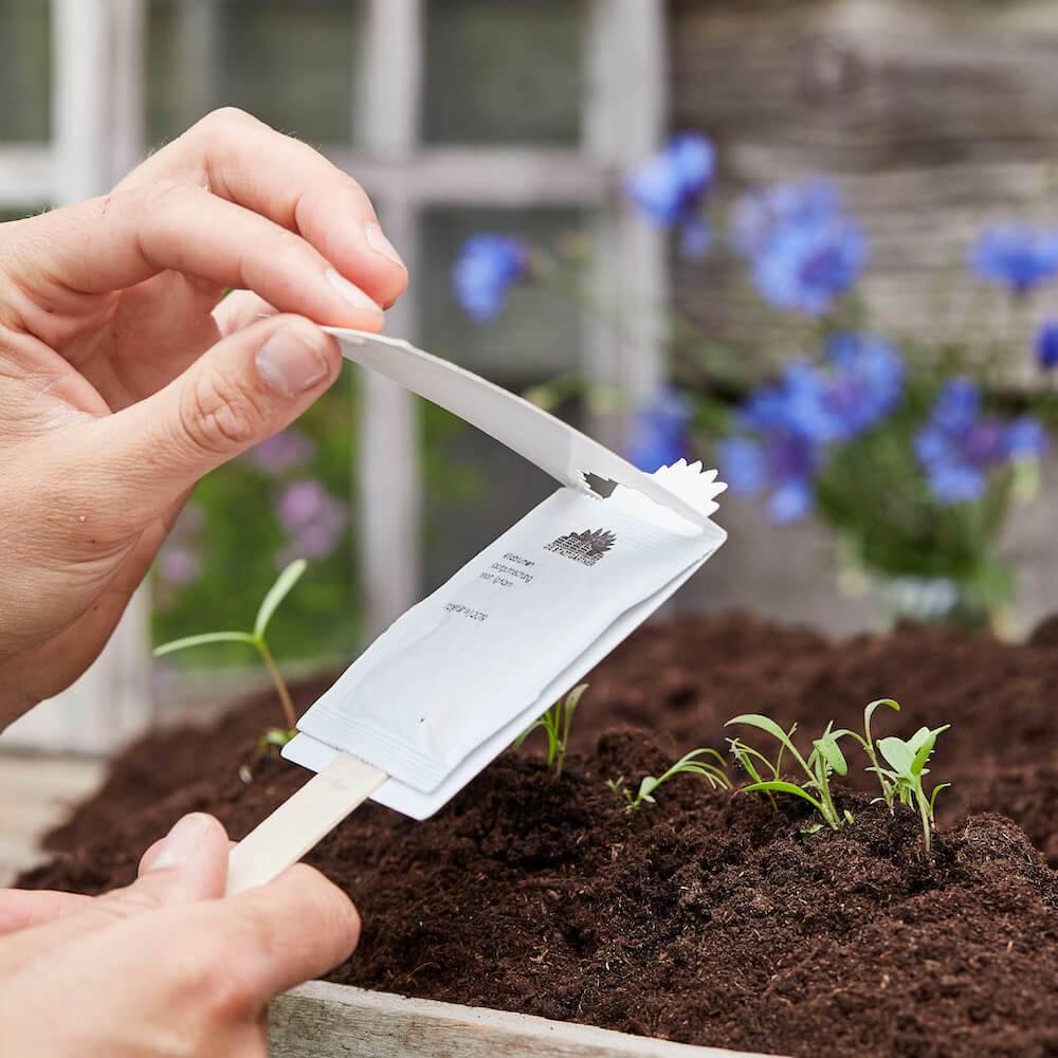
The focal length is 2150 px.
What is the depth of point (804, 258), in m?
0.719
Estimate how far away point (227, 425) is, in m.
0.403
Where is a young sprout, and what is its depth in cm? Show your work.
Location: (258, 645)
Opposite edges: (265, 745), (279, 573)
Size in the image = sqrt((279 - 265)^2 + (745 - 573)^2) = 173 px
Physical size: about 3.8 cm
Distance from the camera = focal length * physical size / size in the image = 2150 * 3.8 / 173 = 47.2 cm
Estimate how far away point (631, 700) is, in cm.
56.5
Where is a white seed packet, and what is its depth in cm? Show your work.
Location: (508, 612)
Opposite edges: (322, 768), (677, 463)
Size in the image = sqrt((677 - 322)^2 + (768 - 463)^2) = 468 px
Physical size: about 8.7 cm
Distance from the camera = focal length * physical size / size in the image = 2150 * 8.7 / 468 = 40.0 cm
